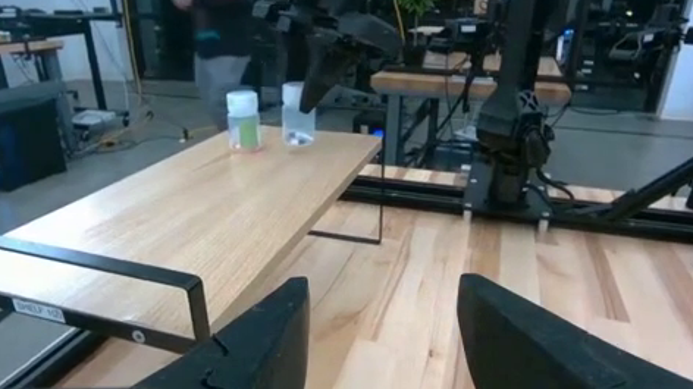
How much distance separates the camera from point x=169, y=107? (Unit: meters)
Around 4.722 meters.
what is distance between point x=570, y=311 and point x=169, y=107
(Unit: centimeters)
Around 476.9 centimeters.
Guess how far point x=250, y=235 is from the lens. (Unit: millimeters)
Around 339 millimeters.
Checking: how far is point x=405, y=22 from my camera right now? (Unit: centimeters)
Around 233.8 centimeters.
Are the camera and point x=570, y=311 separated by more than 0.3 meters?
Yes.
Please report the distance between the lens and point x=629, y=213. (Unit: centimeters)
Around 67.7 centimeters.
